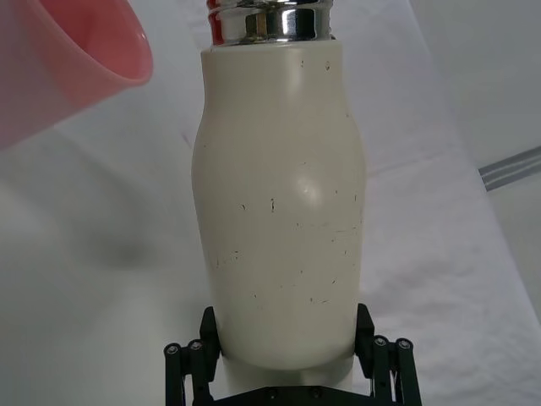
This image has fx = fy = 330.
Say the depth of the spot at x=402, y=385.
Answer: The spot at x=402, y=385 sits about 0.129 m away.
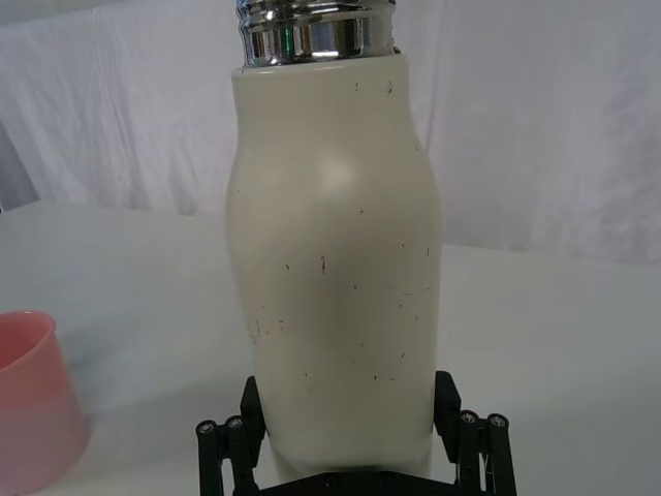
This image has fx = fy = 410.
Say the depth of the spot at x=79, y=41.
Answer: The spot at x=79, y=41 sits about 0.653 m away.
